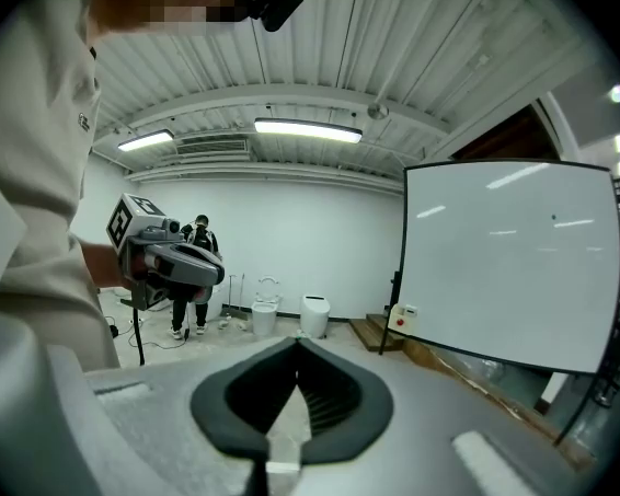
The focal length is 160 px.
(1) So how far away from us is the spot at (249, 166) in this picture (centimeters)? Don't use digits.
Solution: two hundred forty-seven centimetres
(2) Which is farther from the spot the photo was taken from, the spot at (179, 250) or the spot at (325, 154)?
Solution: the spot at (325, 154)
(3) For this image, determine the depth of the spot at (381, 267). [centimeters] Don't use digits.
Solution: two hundred ninety-nine centimetres
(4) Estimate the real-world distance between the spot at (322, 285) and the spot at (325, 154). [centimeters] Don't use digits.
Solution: two hundred twenty-six centimetres
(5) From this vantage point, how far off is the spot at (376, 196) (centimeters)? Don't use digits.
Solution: three hundred six centimetres
